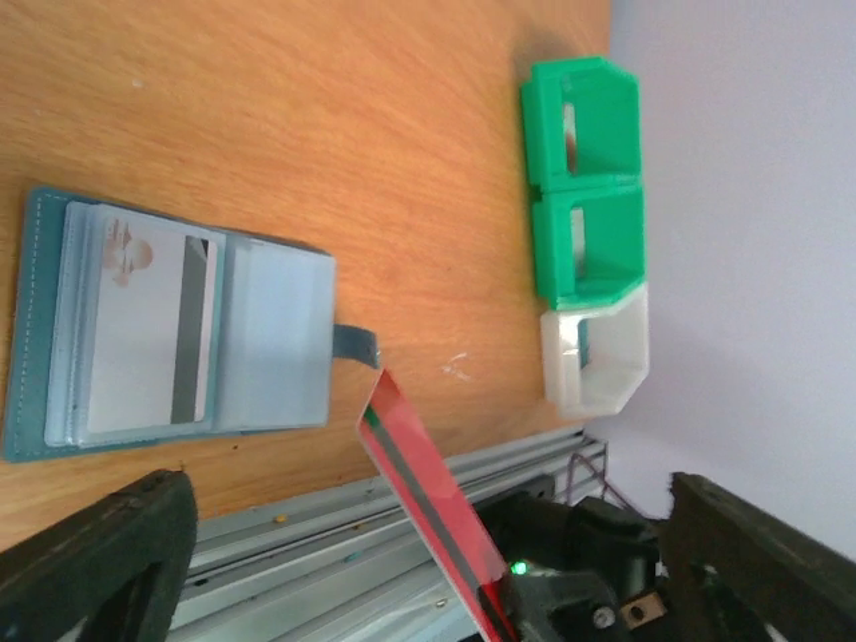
Question: To find the pale grey card at 134,329 in the image after spotting the dark-striped red card at 431,502, should I look left or right?
Answer: Left.

Question: To guide a person at the camera from the pale grey card at 134,329 to the dark-striped red card at 431,502, do I say go left or right?
Answer: Right.

Question: For the dark-striped red card at 431,502 and the pale grey card at 134,329 to be equally far from the camera by moving only the pale grey card at 134,329, should the pale grey card at 134,329 go toward the camera or away from the camera?
Answer: Toward the camera.

